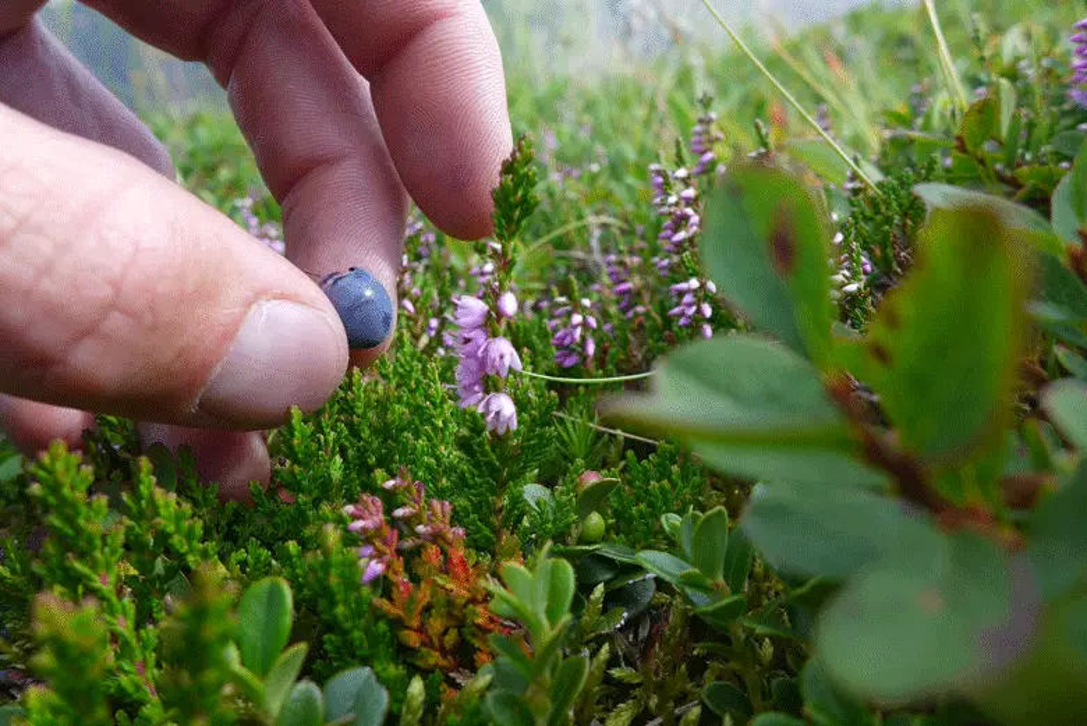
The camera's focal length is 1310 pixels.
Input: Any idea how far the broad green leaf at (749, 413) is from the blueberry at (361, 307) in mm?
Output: 81 mm
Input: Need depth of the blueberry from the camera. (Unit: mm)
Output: 155 mm
